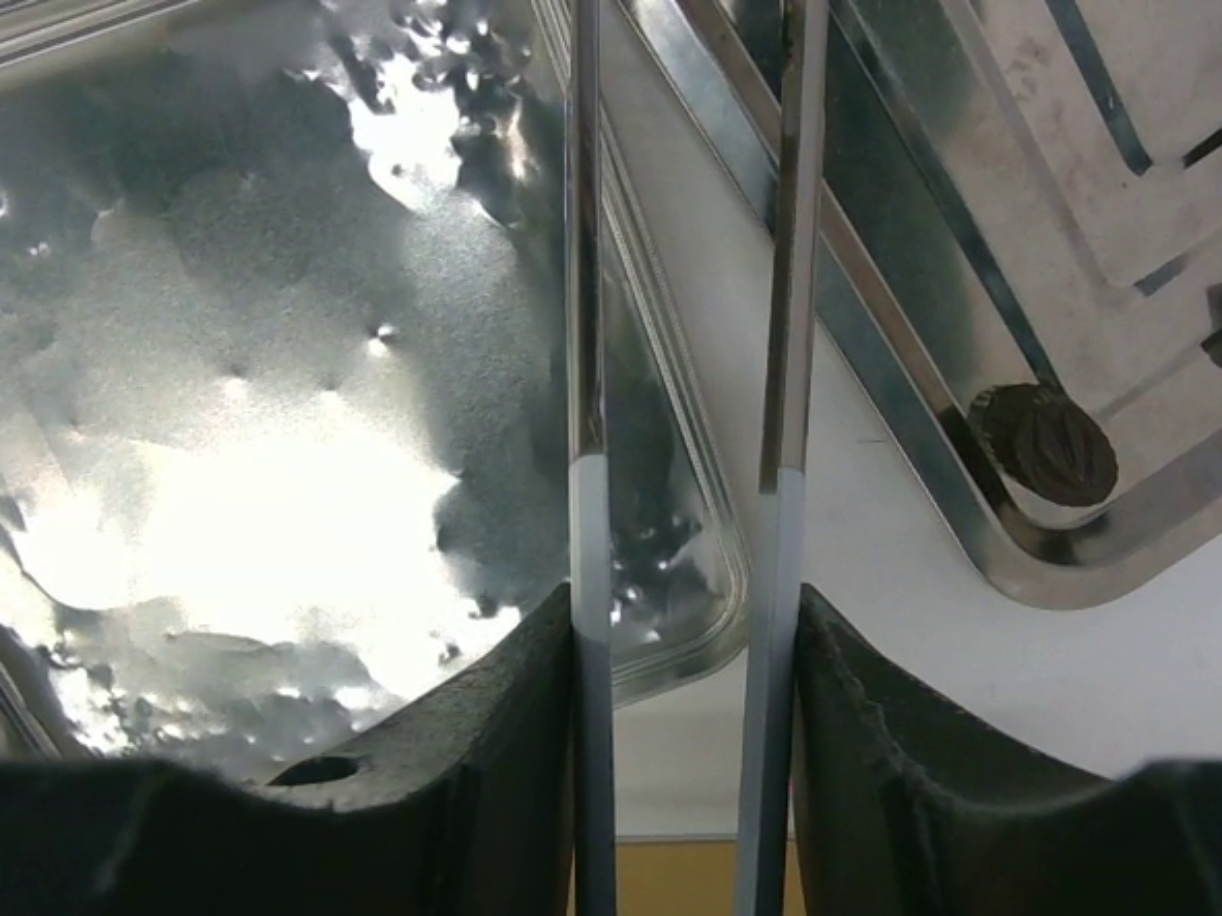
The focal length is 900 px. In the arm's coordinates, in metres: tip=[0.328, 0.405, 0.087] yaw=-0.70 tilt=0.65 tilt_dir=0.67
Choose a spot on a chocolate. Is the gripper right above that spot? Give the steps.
Chocolate: pixel (1043, 435)
Spot straight below the gripper: (643, 495)
Error right in the picture ≈ 0.095 m
Error up in the picture ≈ 0.015 m
Picture right, in the arm's axes = (cos(yaw), sin(yaw)) = (cos(-0.70), sin(-0.70)) = (0.765, -0.644)
Picture up, in the arm's axes = (-sin(yaw), cos(yaw)) = (0.644, 0.765)
Move = error right * picture right + error up * picture up = 0.095 * (0.765, -0.644) + 0.015 * (0.644, 0.765) = (0.082, -0.050) m
New position = tip + move = (0.328, 0.405) + (0.082, -0.050) = (0.410, 0.355) m
Length of the move = sqrt(0.082^2 + (-0.050)^2) = 0.096 m
Lined up (within 0.02 m)? 0.096 >= 0.02, so no
